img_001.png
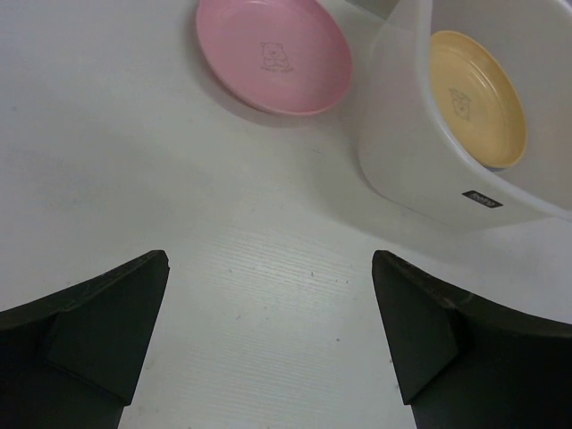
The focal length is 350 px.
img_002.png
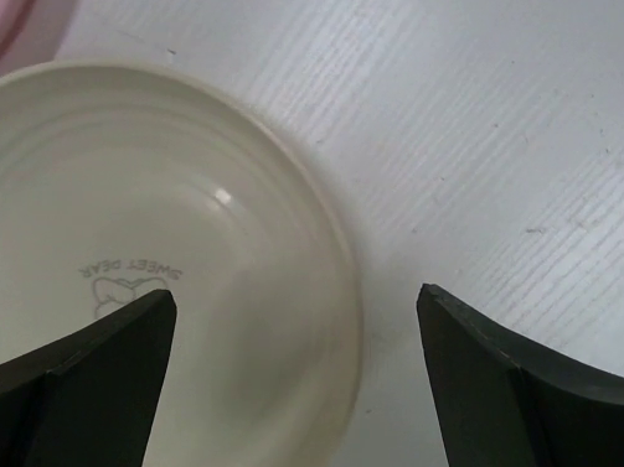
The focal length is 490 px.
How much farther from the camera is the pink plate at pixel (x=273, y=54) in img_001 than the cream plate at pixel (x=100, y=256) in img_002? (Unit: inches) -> 8.8 in
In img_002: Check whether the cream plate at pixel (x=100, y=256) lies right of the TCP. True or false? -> false
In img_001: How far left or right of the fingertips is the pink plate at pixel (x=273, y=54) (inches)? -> left by 0.5 in
